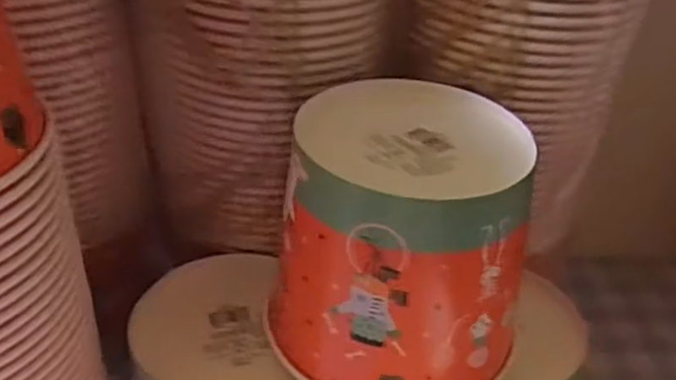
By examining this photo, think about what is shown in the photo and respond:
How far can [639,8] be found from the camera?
1.357 feet

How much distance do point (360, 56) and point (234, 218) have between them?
0.143 m

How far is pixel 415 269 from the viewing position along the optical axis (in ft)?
1.081

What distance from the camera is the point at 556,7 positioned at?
1.273 feet

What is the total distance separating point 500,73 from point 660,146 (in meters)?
0.464

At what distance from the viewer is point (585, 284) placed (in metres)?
0.690

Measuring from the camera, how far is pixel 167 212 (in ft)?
1.646

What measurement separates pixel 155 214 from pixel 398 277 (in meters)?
0.250

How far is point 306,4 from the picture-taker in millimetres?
396

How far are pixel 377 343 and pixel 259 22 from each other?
191 mm

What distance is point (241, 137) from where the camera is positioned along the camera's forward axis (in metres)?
0.438

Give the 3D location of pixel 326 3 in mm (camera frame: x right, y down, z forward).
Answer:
(-5, -108, 402)

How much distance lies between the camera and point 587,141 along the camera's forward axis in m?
0.466

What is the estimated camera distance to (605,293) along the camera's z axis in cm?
67.8

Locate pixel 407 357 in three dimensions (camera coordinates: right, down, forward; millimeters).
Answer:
(38, 90, 355)

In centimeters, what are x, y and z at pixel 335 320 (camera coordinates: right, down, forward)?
(0.0, 7.1, 35.8)

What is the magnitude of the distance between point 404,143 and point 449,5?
0.104m
